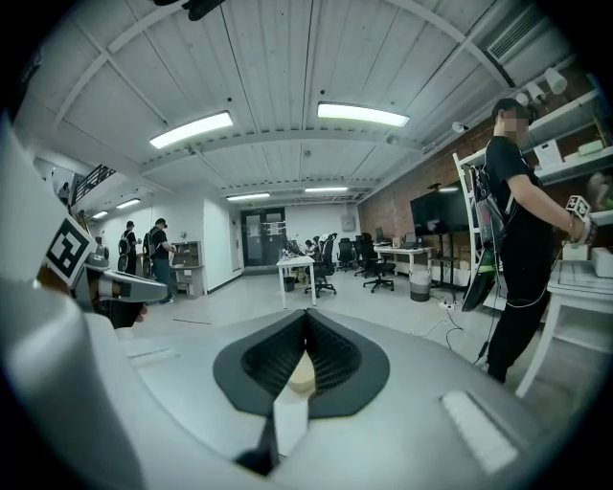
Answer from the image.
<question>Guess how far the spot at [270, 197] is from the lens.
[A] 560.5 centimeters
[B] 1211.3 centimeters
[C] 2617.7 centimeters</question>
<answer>[A]</answer>
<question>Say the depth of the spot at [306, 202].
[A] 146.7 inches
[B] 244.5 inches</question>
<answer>[B]</answer>
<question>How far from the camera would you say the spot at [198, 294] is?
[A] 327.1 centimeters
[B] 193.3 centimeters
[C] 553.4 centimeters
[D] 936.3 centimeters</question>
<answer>[A]</answer>
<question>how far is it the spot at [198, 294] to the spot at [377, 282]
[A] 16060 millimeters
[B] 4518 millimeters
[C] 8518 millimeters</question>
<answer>[B]</answer>
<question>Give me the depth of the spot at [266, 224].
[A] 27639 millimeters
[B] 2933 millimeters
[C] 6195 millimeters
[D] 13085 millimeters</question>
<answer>[C]</answer>
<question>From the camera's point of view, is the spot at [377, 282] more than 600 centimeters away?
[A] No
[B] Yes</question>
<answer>[A]</answer>
